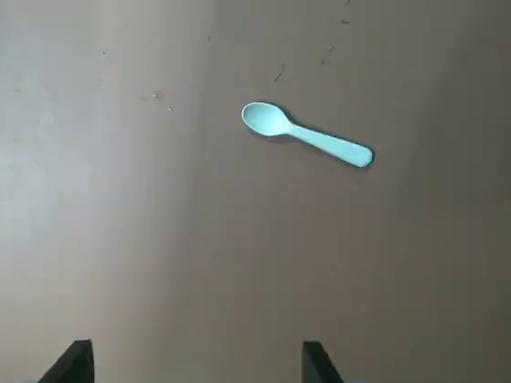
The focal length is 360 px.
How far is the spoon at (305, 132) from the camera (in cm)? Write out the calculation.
Physical span: about 15.7 cm
Edges: (242, 111), (372, 155)
Span in pixels = sqrt((372 - 242)^2 + (155 - 111)^2) = 137 px
Depth = focal length * physical span / span in pixels = 360 * 15.7 / 137 = 41.3 cm
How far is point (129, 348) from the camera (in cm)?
50.7
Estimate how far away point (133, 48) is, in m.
0.386
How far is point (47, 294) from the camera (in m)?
0.486
